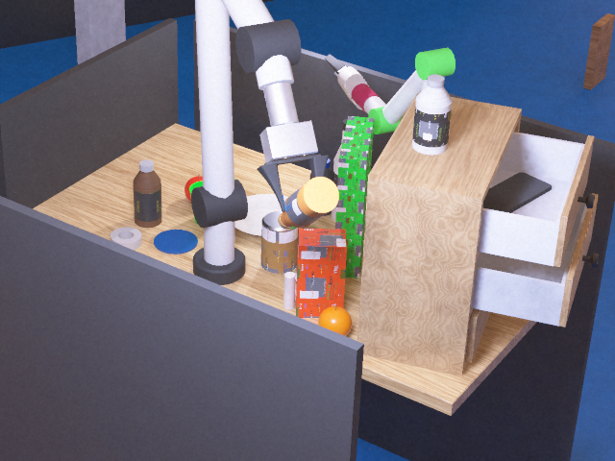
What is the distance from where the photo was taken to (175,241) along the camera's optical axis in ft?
9.627

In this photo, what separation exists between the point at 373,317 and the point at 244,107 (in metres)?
0.966

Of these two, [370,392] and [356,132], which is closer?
[356,132]

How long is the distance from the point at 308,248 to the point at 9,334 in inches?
22.45

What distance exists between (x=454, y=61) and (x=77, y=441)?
1.009 m

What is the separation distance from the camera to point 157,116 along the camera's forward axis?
10.900 ft

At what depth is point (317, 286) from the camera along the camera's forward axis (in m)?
2.685

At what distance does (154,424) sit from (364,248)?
48.2 cm

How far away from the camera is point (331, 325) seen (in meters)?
2.631

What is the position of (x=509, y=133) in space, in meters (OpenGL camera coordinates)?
(0.372, 0.178, -2.591)

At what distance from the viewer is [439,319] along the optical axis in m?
2.533

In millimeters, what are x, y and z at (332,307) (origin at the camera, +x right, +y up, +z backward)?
(48, -146, -2654)

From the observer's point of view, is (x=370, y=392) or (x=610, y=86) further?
(x=610, y=86)

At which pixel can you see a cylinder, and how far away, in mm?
[289,291], 2719 mm

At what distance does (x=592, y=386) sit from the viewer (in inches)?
152.71

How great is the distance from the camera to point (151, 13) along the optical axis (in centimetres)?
588.1

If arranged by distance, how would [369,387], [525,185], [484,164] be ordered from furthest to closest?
[369,387] > [525,185] > [484,164]

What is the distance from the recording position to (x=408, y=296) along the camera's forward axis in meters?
2.529
